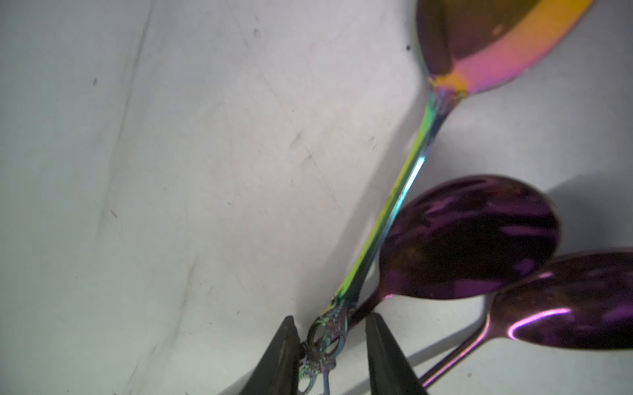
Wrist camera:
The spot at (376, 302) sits 0.088 m from the camera.
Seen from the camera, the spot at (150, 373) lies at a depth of 0.120 m.
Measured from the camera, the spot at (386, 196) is 0.079 m away.
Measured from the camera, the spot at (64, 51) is 0.083 m away.
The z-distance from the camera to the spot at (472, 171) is 0.072 m.
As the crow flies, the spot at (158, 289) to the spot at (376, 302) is 0.101 m.
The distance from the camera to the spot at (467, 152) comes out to 0.071 m.
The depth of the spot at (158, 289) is 0.105 m.
